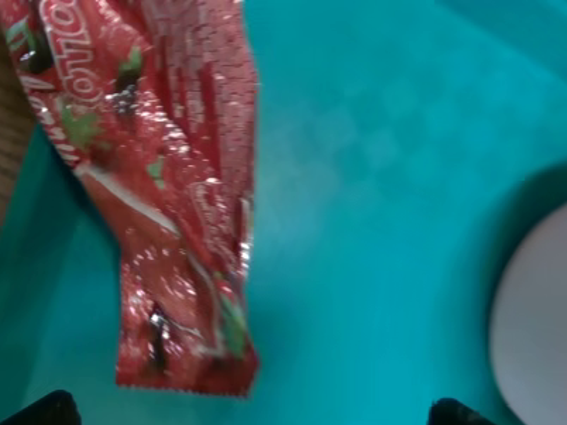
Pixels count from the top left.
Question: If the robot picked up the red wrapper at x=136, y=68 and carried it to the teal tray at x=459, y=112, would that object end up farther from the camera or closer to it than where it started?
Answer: farther

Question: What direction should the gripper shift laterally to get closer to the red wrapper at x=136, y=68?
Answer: left

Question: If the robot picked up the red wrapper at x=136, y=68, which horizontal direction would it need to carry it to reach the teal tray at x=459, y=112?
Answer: right

